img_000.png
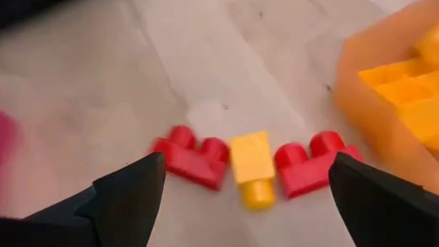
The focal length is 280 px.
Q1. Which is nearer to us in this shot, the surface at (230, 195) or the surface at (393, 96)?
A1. the surface at (393, 96)

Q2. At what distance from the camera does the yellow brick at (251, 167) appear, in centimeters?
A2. 23.8 centimetres

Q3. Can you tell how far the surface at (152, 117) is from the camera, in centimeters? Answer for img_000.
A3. 29.8 centimetres

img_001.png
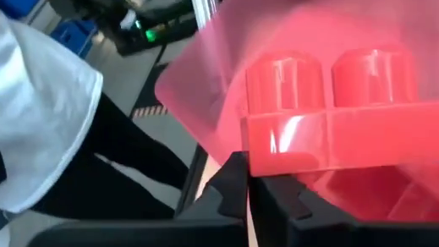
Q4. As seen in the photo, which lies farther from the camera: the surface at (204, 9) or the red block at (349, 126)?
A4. the surface at (204, 9)

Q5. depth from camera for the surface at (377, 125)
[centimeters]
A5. 8.6 centimetres

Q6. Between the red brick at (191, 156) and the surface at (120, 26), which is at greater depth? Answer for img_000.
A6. the surface at (120, 26)

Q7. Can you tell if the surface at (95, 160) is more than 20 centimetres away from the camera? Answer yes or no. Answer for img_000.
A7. yes

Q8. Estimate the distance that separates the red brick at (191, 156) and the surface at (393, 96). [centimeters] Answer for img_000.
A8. 17.7 centimetres

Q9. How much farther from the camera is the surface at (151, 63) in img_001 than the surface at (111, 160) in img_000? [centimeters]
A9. 201.5 centimetres

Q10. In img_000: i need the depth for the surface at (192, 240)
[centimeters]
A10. 24.9 centimetres

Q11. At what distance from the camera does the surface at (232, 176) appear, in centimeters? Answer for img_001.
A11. 8.1 centimetres

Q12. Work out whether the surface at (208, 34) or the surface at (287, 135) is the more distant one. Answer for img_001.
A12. the surface at (208, 34)

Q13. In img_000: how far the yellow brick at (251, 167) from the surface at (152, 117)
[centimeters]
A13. 12.5 centimetres

